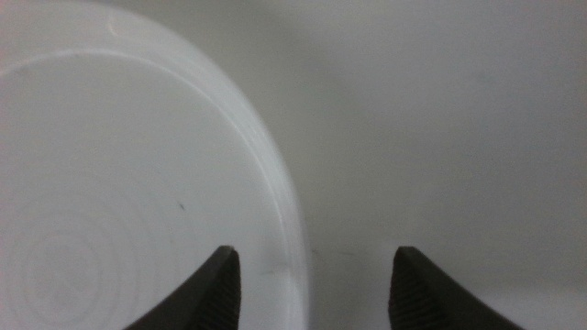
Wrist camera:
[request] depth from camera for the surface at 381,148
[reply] The camera is 0.134 m from the surface at 381,148.
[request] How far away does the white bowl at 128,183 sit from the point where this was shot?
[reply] It's roughly 0.154 m from the lens.
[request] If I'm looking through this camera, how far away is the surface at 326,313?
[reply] Depth: 0.133 m.
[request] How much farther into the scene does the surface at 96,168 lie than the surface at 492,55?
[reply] The gap is 0.028 m.
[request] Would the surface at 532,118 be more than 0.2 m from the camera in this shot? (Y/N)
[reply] N
